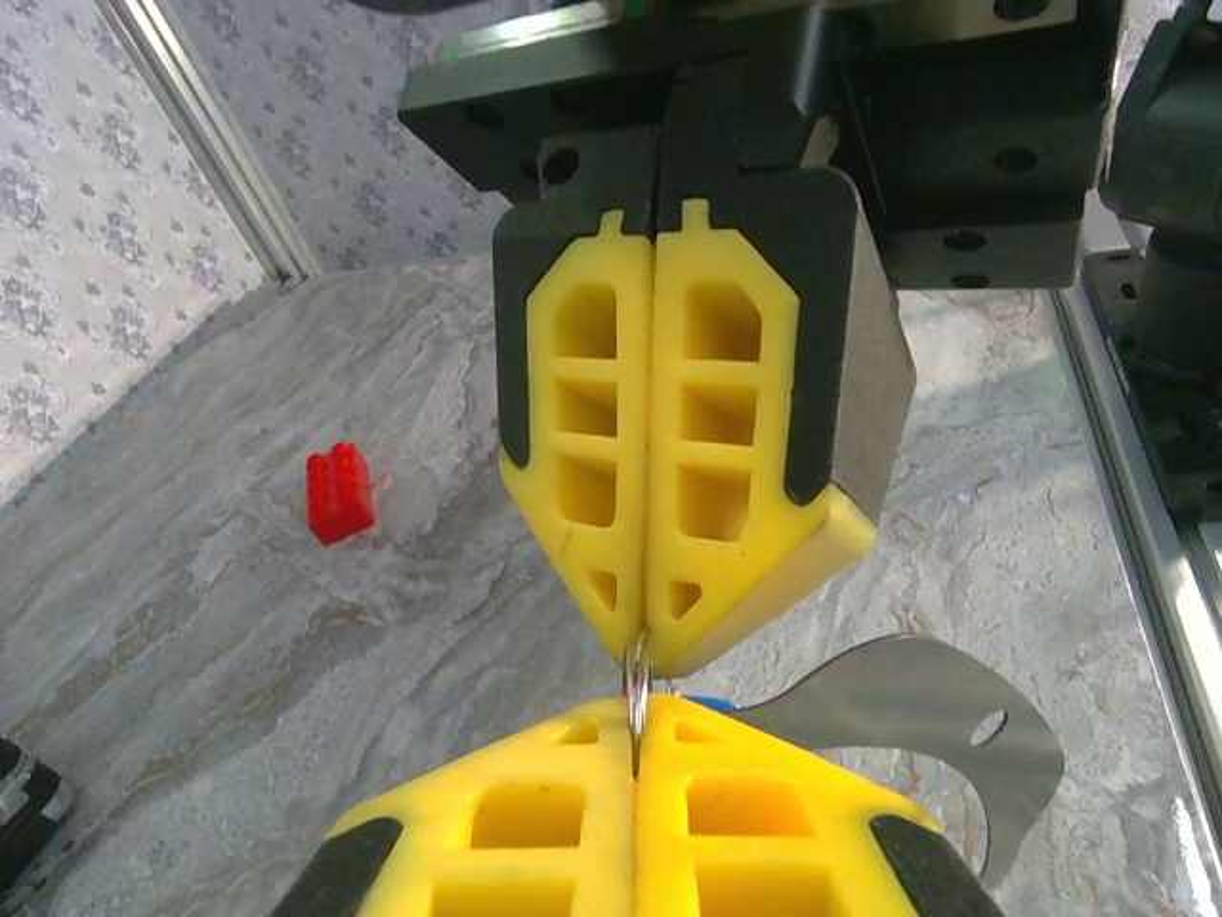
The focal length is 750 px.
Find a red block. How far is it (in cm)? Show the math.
Pixel: (340, 491)
Endpoints: (306, 496), (373, 490)
Span in pixels = √((373 - 306)² + (496 - 490)²) = 67 px
Actual span ≈ 3.7 cm
Distance = focal length · actual span / span in pixels = 750 · 3.7 / 67 = 41.4 cm
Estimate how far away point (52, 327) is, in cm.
61.2
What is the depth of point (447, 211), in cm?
75.8
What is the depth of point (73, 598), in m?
0.452
